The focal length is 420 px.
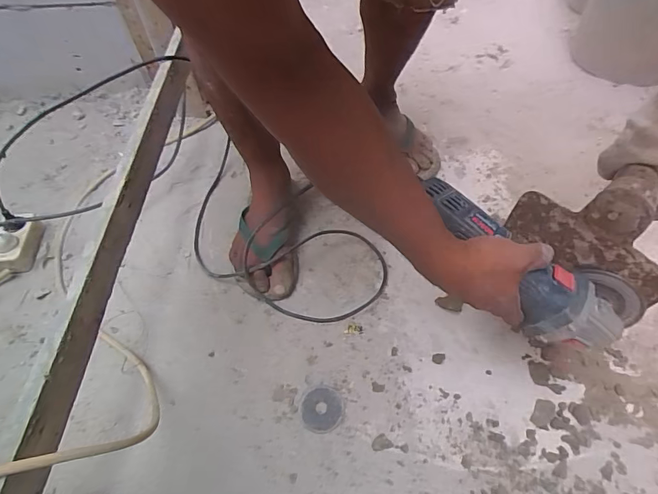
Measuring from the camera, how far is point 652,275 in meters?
0.423

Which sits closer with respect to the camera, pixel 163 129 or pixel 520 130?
pixel 163 129

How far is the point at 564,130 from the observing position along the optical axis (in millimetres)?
876

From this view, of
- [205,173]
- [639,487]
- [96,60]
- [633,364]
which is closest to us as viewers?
[639,487]

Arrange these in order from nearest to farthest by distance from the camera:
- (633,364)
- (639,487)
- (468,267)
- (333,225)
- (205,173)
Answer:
(468,267) → (639,487) → (633,364) → (333,225) → (205,173)

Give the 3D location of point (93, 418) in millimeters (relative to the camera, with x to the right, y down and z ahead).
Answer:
(-325, 238, 574)

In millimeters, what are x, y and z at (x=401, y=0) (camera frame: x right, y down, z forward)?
(100, -341, 574)

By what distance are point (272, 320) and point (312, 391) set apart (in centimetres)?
13.1

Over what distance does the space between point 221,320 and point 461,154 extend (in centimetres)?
55.9

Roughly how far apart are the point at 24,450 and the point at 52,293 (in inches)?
15.99

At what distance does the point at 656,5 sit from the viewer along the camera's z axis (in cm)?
84.5

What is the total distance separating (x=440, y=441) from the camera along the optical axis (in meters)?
0.535

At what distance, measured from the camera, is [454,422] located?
54.7cm

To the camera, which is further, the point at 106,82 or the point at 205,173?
the point at 106,82

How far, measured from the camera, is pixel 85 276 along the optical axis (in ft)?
1.493

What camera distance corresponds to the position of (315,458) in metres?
0.530

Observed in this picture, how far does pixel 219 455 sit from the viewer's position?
1.775 ft

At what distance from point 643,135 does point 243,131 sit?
487 mm

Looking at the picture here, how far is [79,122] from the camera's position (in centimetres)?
97.5

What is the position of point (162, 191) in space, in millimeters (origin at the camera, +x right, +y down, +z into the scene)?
(-323, -108, 806)

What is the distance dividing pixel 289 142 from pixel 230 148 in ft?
1.739

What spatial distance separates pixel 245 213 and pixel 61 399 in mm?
398

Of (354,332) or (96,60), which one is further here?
(96,60)
